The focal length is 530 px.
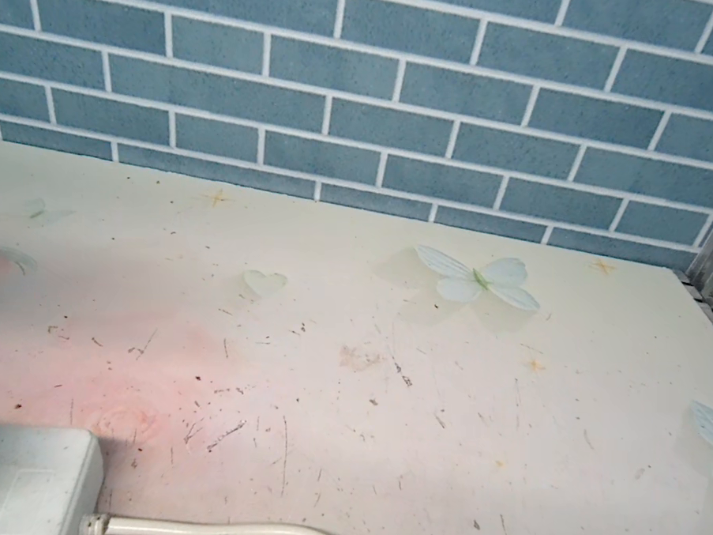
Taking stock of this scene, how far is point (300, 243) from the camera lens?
474 mm

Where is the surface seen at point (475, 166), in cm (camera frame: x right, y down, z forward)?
(12.1, -9.2, 56.4)

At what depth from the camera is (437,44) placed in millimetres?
512

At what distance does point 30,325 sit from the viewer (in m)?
0.329

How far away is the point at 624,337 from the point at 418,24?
31.0cm

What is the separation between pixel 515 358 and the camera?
39.4 centimetres

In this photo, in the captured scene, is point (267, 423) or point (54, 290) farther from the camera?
point (54, 290)

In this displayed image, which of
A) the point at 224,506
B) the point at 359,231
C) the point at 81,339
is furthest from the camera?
the point at 359,231

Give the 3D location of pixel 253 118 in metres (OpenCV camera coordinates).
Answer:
(-0.104, -0.136, 0.553)

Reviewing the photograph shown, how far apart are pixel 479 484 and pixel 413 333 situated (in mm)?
127

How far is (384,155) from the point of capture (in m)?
0.564

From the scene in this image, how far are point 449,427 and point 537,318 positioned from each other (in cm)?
16.0

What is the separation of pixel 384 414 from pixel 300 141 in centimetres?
32.4

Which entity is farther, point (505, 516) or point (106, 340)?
point (106, 340)

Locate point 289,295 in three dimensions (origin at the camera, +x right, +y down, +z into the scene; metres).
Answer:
(-0.051, 0.023, 0.406)

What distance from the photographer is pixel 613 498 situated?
30.0 cm

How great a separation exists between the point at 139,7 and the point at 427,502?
476 mm

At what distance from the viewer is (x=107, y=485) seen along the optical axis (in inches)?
9.71

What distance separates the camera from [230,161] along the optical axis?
1.887 feet

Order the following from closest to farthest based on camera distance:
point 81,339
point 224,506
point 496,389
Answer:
1. point 224,506
2. point 81,339
3. point 496,389

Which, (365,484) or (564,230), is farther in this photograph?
(564,230)

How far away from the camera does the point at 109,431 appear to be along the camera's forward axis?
0.896 feet

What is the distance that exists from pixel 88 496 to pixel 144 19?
432 mm
